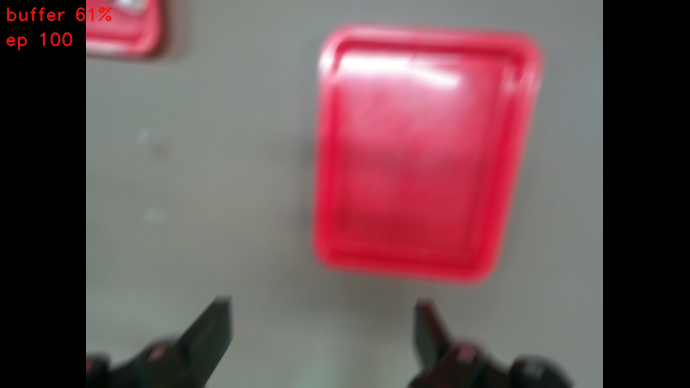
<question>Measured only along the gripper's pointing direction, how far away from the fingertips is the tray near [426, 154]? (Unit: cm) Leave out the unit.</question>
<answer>28.9</answer>
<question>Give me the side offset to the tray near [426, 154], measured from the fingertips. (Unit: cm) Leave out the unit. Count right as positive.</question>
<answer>12.6</answer>
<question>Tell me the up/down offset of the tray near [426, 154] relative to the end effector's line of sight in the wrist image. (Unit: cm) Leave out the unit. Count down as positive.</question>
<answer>-8.4</answer>
